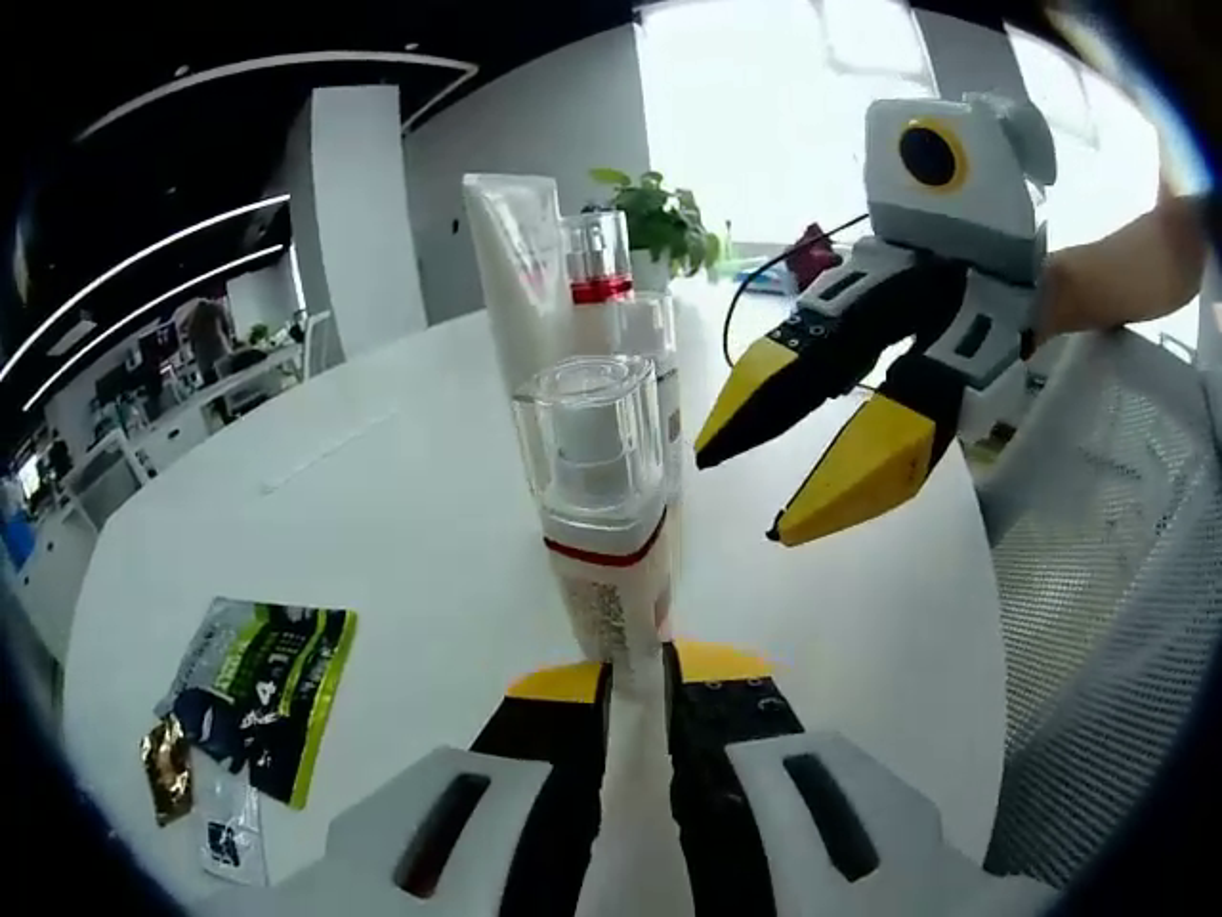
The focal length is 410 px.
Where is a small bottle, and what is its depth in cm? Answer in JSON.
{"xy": [587, 411], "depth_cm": 7.3}
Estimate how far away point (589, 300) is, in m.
0.196
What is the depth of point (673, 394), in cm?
20.7
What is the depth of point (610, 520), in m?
0.084
